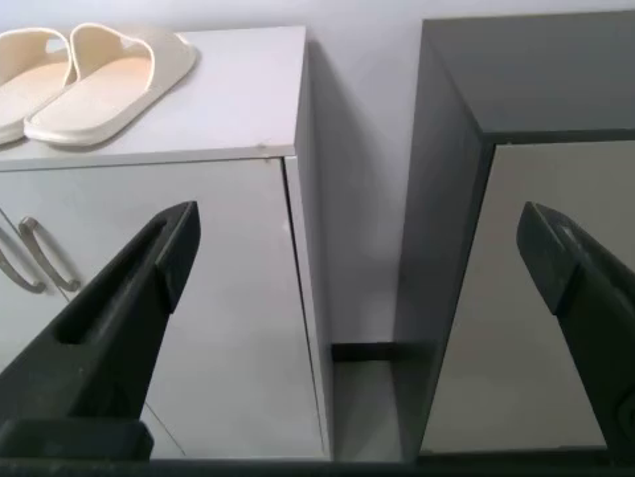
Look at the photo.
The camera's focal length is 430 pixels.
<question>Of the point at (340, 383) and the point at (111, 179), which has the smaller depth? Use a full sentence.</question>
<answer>Of the point at (340, 383) and the point at (111, 179), nearest the camera position is the point at (111, 179).</answer>
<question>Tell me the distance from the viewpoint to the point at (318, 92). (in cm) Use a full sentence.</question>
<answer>From the look of it, the point at (318, 92) is 58 cm from the camera.</answer>
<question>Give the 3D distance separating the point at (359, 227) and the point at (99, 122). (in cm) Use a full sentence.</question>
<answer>The distance separating the point at (359, 227) and the point at (99, 122) is roughly 46 cm.</answer>
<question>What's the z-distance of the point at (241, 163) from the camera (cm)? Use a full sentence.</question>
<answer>The distance from the camera to the point at (241, 163) is 35 cm.</answer>
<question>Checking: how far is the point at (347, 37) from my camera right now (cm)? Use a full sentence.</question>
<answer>The distance from the camera to the point at (347, 37) comes out to 54 cm.</answer>
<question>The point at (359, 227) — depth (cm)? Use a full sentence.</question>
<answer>The range from the camera to the point at (359, 227) is 73 cm.</answer>
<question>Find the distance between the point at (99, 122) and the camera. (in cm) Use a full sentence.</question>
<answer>The point at (99, 122) lies at roughly 34 cm from the camera.</answer>
